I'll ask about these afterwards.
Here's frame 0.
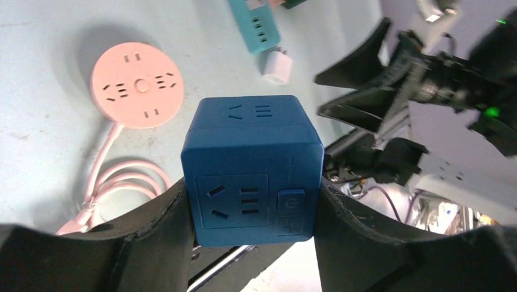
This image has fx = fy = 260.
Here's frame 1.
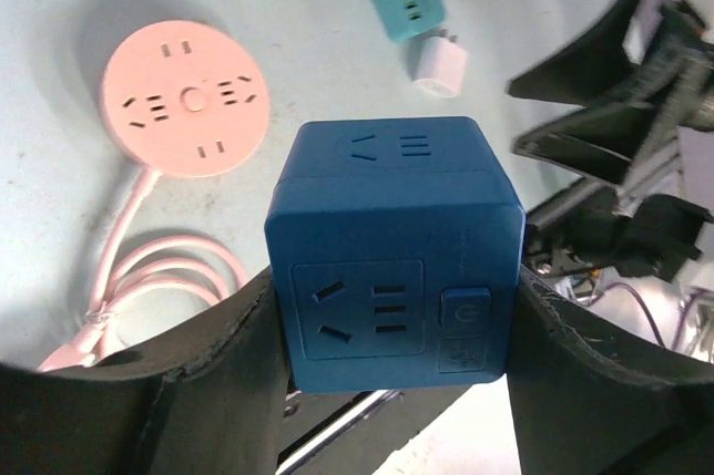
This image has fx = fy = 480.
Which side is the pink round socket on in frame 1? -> Left
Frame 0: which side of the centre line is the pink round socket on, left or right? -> Left
